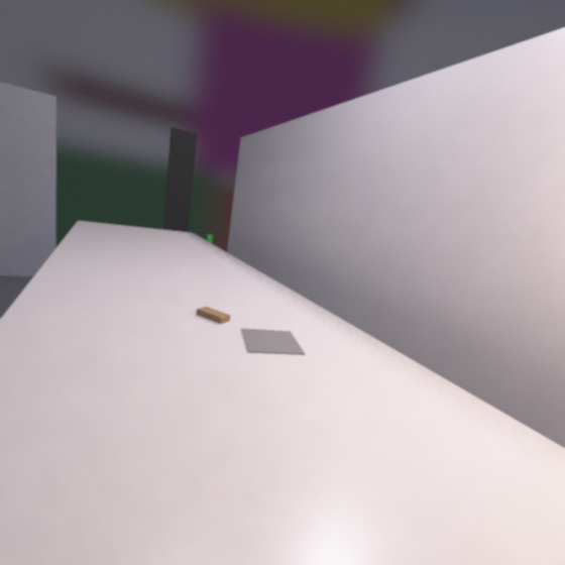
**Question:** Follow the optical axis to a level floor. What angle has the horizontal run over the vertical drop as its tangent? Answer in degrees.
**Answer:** 78

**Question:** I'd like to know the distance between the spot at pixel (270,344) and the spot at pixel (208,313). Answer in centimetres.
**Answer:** 14

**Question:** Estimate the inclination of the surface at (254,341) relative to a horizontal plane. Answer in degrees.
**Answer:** 0

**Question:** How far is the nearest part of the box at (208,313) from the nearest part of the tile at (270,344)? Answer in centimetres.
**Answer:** 4

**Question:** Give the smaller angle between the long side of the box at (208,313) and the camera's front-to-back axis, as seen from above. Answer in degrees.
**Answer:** 63

